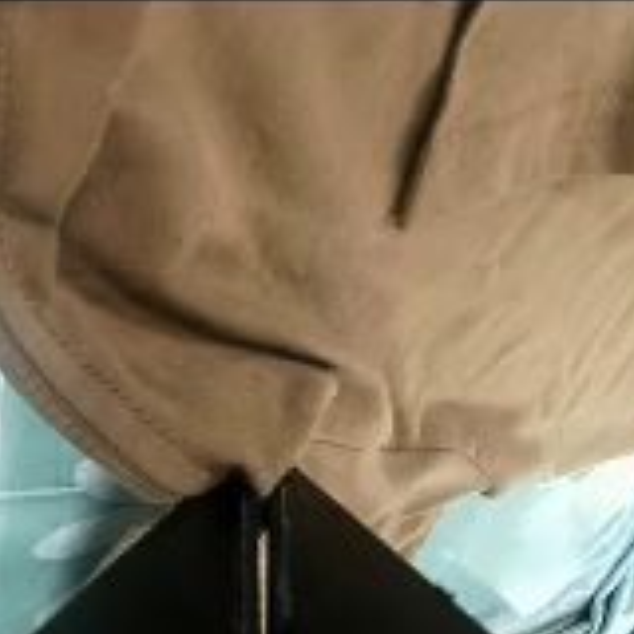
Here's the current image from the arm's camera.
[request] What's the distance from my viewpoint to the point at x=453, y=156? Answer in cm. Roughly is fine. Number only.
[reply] 22
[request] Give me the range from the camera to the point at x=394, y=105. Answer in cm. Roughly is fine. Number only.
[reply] 20
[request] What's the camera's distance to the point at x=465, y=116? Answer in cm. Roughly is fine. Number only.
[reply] 21
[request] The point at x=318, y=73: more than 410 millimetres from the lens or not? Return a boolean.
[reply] false
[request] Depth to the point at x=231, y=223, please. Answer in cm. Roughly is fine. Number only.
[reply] 18
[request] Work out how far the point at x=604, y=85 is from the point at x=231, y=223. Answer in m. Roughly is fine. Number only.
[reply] 0.13
